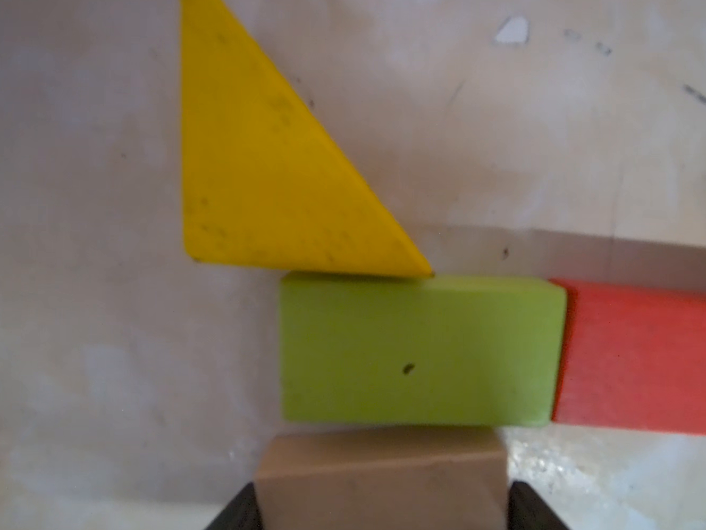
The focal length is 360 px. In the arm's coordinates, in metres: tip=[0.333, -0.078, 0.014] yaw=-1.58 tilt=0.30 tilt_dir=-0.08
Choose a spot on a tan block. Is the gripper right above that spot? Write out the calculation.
Tan block: at (384, 516)
Spot straight below the gripper: (384, 503)
Gap right in the image ≈ 0.000 m
Gap up in the image ≈ 0.008 m, ignoring height (the point only appears below the landing spot because of the viewpoint)
Image right, in the arm's axes = (cos(yaw), sin(yaw)) = (cos(-1.58), sin(-1.58)) = (-0.009, -1.000)
Image up, in the arm's axes = (-sin(yaw), cos(yaw)) = (1.000, -0.009)
Move = gap right × image right + gap up × image up = 0.000 × (-0.009, -1.000) + 0.008 × (1.000, -0.009) = (0.008, 0.000) m
Target = tip + move = (0.333, -0.078) + (0.008, 0.000) = (0.341, -0.078) m
Length of the move = √(0.008² + 0.000²) = 0.008 m
Lined up (within 0.02 m)? 0.008 < 0.02, so yes
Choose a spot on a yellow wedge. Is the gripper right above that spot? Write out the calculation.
Yellow wedge: at (276, 167)
Spot straight below the gripper: (384, 503)
Gap right in the image ≈ -0.017 m
Gap up in the image ≈ 0.076 m
Image right, in the arm's axes = (cos(yaw), sin(yaw)) = (cos(-1.58), sin(-1.58)) = (-0.009, -1.000)
Image up, in the arm's axes = (-sin(yaw), cos(yaw)) = (1.000, -0.009)
Move = gap right × image right + gap up × image up = -0.017 × (-0.009, -1.000) + 0.076 × (1.000, -0.009) = (0.076, 0.016) m
Target = tip + move = (0.333, -0.078) + (0.076, 0.016) = (0.409, -0.062) m
Length of the move = √(0.076² + 0.016²) = 0.078 m
Lined up (within 0.02 m)? 0.078 ≥ 0.02, so no
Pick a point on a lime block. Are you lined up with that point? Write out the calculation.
Lime block: at (419, 349)
Spot straight below the gripper: (384, 503)
Gap right in the image ≈ 0.008 m
Gap up in the image ≈ 0.043 m
Image right, in the arm's axes = (cos(yaw), sin(yaw)) = (cos(-1.58), sin(-1.58)) = (-0.009, -1.000)
Image up, in the arm's axes = (-sin(yaw), cos(yaw)) = (1.000, -0.009)
Move = gap right × image right + gap up × image up = 0.008 × (-0.009, -1.000) + 0.043 × (1.000, -0.009) = (0.043, -0.008) m
Target = tip + move = (0.333, -0.078) + (0.043, -0.008) = (0.376, -0.086) m
Length of the move = √(0.043² + (-0.008)²) = 0.044 m
Lined up (within 0.02 m)? 0.044 ≥ 0.02, so no
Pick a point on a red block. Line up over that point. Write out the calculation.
Red block: at (691, 366)
Spot straight below the gripper: (384, 503)
Gap right in the image ≈ 0.067 m
Gap up in the image ≈ 0.040 m
Image right, in the arm's axes = (cos(yaw), sin(yaw)) = (cos(-1.58), sin(-1.58)) = (-0.009, -1.000)
Image up, in the arm's axes = (-sin(yaw), cos(yaw)) = (1.000, -0.009)
Move = gap right × image right + gap up × image up = 0.067 × (-0.009, -1.000) + 0.040 × (1.000, -0.009) = (0.039, -0.067) m
Target = tip + move = (0.333, -0.078) + (0.039, -0.067) = (0.372, -0.145) m
Length of the move = √(0.039² + (-0.067)²) = 0.078 m
Lined up before moving (within 0.02 m)? 0.078 ≥ 0.02, so no
